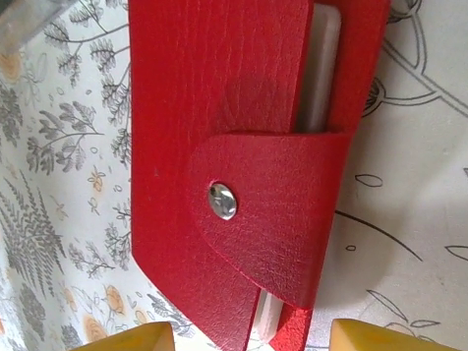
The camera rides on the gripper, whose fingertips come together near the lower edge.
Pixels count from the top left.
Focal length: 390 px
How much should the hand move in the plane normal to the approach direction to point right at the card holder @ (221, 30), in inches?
Left: 0.3 in; up: 2.7 in
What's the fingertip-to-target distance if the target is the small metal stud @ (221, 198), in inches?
About 1.4 in
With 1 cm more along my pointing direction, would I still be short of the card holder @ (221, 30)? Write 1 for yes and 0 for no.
1
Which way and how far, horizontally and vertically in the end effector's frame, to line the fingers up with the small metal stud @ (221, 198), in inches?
Left: 0.3 in; up: 1.1 in
